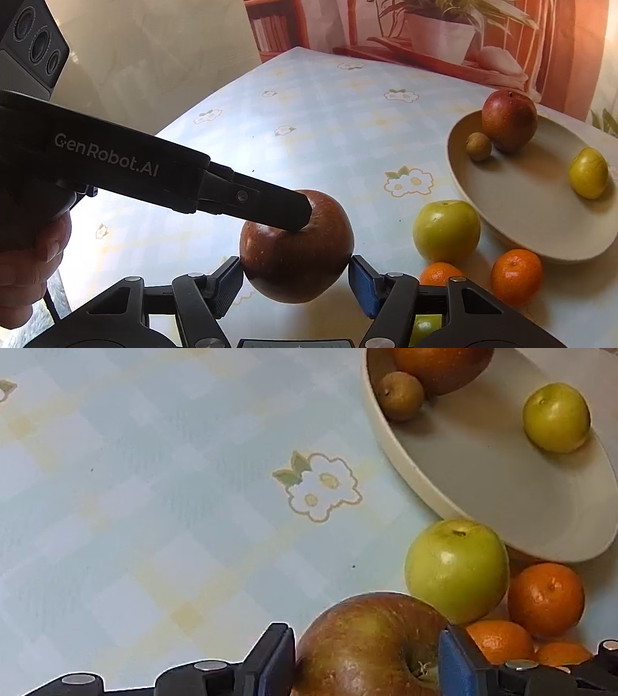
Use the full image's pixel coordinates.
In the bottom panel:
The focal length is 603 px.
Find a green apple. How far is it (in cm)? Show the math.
Location: (456, 571)
Endpoints: (415, 537), (502, 598)
Apparent span = √((502 − 415)² + (598 − 537)²) = 106 px
Actual span ≈ 4.7 cm
Distance = focal length × actual span ÷ apparent span = 603 × 4.7 ÷ 106 = 26.7 cm
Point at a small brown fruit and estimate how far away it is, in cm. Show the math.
Location: (402, 394)
Endpoints: (391, 371), (411, 419)
Apparent span = √((411 − 391)² + (419 − 371)²) = 52 px
Actual span ≈ 2.9 cm
Distance = focal length × actual span ÷ apparent span = 603 × 2.9 ÷ 52 = 33.6 cm
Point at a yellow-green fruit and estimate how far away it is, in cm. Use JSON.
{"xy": [557, 418], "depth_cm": 38.4}
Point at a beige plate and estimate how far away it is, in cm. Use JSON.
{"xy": [505, 485], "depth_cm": 36.4}
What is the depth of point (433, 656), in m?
0.151
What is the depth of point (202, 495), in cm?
25.3
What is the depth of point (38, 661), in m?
0.177
